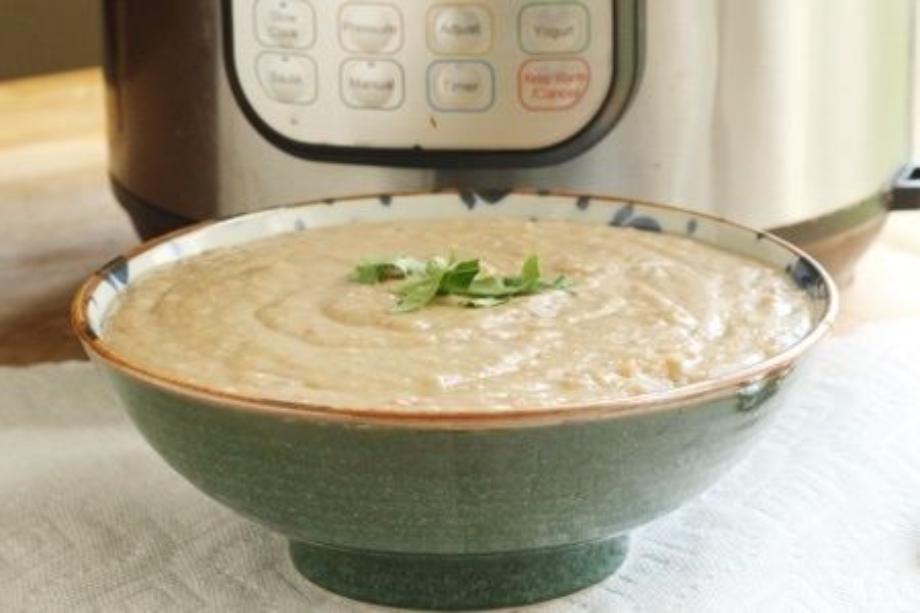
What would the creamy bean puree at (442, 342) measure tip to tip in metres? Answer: 0.169
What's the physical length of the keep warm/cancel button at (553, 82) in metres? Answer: 0.020
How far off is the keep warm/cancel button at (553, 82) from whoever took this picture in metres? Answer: 0.745
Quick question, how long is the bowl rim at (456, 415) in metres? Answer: 0.159
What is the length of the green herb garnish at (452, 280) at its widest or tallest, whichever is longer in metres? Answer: 0.053
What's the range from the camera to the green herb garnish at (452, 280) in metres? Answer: 0.659
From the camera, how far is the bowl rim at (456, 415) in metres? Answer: 0.576
